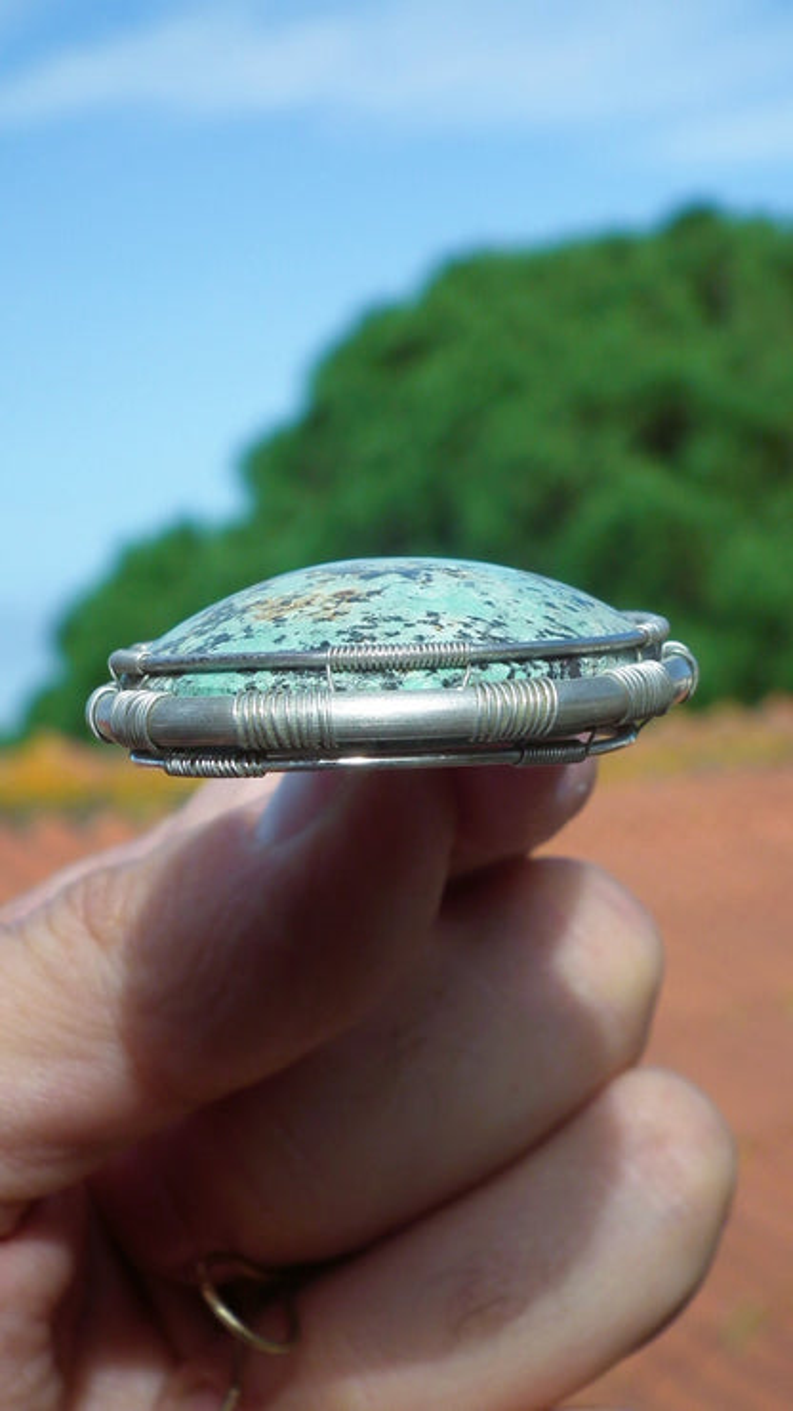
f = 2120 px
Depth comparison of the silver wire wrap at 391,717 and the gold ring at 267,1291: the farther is the gold ring.
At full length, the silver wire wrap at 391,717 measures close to 4 cm.
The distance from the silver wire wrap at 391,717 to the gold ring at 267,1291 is 10 cm.
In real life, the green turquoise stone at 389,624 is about 3 cm long.
